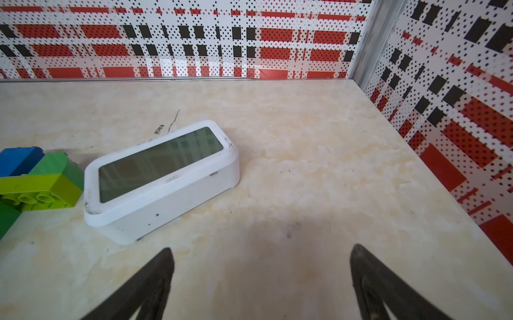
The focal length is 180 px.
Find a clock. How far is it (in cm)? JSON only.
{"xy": [161, 180], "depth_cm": 15.6}
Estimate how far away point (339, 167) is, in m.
0.238
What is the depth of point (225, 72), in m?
0.439
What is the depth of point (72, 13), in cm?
34.5
